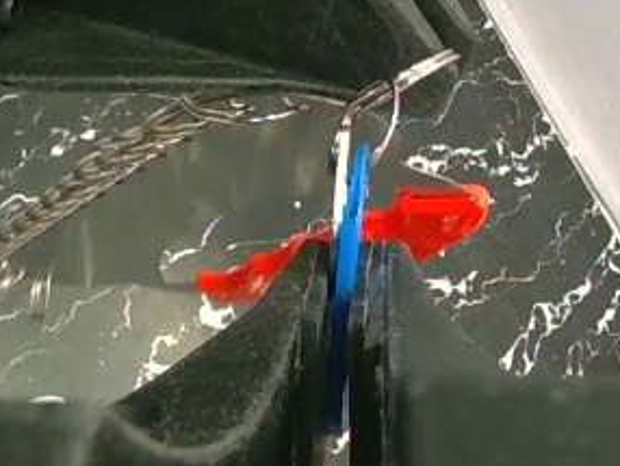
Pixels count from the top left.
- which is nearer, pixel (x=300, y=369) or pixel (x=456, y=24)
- Pixel (x=300, y=369)
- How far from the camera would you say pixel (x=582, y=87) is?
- About 29.6 inches
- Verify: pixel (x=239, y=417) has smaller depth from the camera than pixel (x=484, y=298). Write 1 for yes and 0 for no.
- 1
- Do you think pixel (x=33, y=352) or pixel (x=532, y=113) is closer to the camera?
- Pixel (x=33, y=352)
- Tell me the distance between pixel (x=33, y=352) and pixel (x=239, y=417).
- About 17.0 inches
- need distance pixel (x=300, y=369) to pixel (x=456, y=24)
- About 2.8 inches
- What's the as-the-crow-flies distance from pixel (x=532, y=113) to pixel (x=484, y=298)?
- About 7.6 inches
